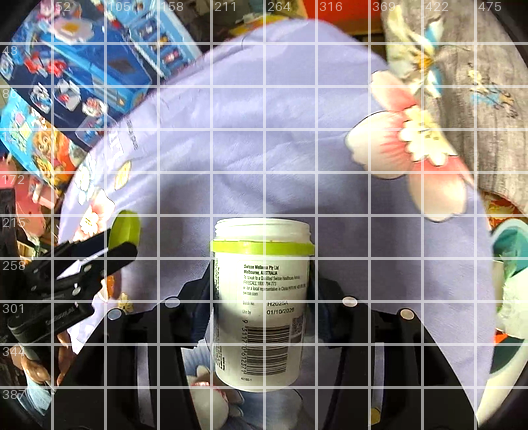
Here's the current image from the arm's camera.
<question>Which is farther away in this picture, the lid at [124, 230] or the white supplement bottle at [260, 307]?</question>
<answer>lid</answer>
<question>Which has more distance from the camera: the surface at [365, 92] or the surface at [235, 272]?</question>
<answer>surface at [365, 92]</answer>
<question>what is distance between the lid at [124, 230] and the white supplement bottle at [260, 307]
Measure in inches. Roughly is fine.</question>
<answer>6</answer>
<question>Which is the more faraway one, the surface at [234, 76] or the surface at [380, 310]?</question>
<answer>surface at [234, 76]</answer>
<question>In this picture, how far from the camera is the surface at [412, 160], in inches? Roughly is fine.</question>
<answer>5</answer>
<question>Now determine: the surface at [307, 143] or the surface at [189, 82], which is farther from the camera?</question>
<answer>surface at [189, 82]</answer>
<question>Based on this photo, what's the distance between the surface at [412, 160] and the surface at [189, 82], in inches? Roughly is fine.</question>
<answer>14</answer>
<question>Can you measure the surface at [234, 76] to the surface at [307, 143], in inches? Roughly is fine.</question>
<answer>7</answer>
